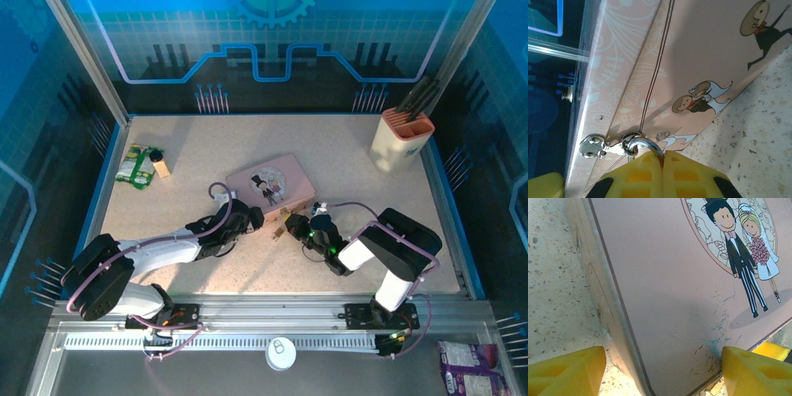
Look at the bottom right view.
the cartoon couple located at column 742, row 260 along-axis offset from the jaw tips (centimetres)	5.8
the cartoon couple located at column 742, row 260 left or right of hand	right
